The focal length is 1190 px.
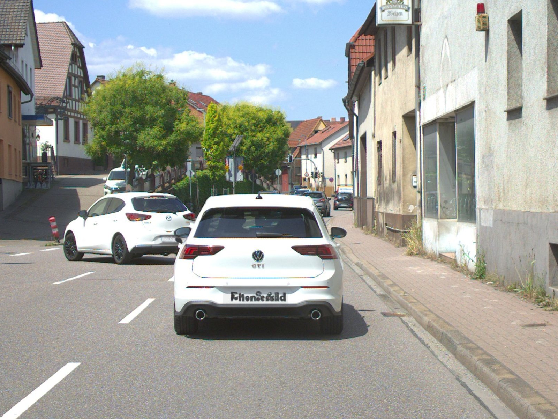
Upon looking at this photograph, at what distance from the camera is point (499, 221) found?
654 inches

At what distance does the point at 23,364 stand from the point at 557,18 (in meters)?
7.06

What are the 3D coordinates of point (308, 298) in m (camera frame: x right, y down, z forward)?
(0.28, 0.84, 11.41)

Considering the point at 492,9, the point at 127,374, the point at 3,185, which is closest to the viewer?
the point at 127,374

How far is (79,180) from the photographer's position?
71.0 m

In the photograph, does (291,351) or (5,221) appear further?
(5,221)

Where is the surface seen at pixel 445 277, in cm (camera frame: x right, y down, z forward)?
(252, 102, 1806)

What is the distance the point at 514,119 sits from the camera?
51.3 ft

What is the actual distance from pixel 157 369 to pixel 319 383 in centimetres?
150

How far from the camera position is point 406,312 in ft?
48.1

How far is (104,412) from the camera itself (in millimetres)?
8152

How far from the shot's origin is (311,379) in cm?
949

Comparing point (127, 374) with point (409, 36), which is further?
point (409, 36)

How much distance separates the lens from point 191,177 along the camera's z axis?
72838 mm

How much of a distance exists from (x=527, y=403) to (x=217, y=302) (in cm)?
415

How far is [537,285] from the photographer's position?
14087 millimetres

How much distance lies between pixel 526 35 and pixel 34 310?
23.5 feet

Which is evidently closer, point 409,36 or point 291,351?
point 291,351

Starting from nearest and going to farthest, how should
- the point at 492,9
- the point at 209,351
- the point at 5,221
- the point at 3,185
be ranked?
the point at 209,351, the point at 492,9, the point at 5,221, the point at 3,185

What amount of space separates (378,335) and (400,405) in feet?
12.9

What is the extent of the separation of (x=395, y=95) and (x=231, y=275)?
20913 millimetres

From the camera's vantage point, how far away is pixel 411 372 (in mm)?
9950

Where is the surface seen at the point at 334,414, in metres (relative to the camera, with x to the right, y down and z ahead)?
(0.37, 1.36, 7.98)
